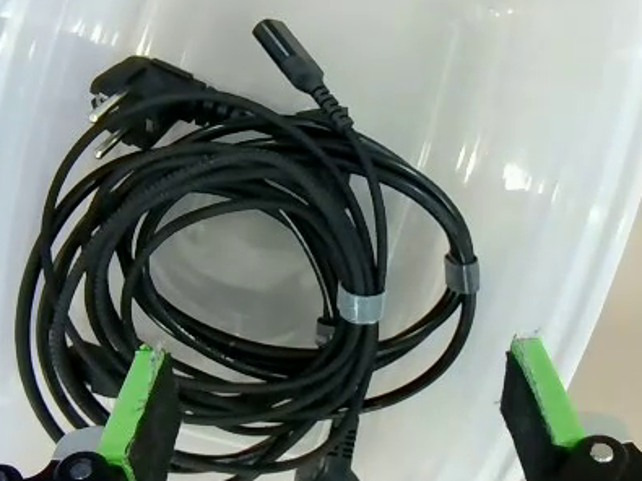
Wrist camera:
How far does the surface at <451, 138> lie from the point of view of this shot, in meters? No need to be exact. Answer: 0.27 meters
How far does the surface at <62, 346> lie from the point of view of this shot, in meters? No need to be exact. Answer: 0.22 meters
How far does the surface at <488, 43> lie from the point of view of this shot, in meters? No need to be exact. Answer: 0.26 meters
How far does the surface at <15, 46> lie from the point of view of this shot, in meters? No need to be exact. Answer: 0.16 meters
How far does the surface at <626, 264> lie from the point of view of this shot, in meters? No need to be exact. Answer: 0.31 meters
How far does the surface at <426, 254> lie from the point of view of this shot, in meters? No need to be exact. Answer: 0.29 meters
